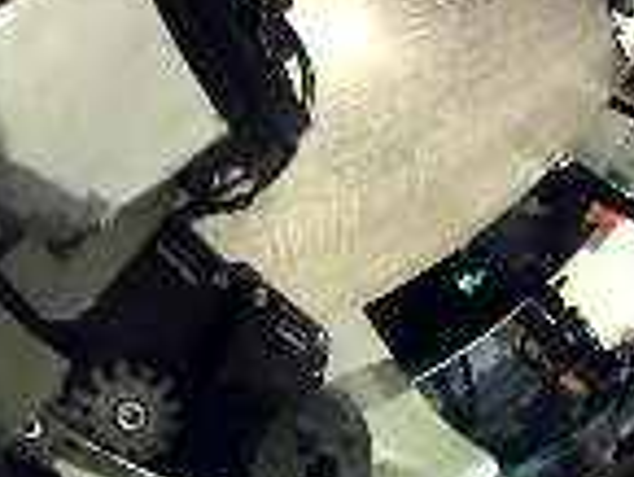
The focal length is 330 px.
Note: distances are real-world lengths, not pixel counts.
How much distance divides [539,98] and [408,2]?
146 mm

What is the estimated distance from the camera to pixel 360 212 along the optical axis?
158 mm

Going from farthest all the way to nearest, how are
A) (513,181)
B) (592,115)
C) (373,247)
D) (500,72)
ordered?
(592,115), (513,181), (373,247), (500,72)

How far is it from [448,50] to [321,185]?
0.067 m

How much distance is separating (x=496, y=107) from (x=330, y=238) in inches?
3.92

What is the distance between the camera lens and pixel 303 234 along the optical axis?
151 mm

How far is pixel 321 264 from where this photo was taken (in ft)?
0.602

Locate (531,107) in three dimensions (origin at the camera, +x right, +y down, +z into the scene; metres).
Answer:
(0.128, -0.058, 0.176)

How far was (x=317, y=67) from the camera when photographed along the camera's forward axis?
0.084 m

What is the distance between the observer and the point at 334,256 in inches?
7.16

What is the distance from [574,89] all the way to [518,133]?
81mm

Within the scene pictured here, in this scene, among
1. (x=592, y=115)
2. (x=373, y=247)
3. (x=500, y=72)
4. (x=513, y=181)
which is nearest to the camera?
(x=500, y=72)

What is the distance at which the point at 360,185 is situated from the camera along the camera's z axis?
14.1 cm

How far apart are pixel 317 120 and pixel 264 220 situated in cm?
4.6

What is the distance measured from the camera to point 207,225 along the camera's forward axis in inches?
4.76

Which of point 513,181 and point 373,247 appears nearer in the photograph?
point 373,247

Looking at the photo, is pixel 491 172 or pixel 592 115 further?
pixel 592 115

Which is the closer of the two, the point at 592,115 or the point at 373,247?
the point at 373,247

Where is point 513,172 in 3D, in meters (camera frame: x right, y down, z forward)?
(0.141, -0.030, 0.238)

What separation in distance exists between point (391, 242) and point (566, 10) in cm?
15.8

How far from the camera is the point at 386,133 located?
0.397 feet

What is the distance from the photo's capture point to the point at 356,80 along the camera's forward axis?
0.307ft

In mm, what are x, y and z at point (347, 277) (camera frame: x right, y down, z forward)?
(17, 23, 216)
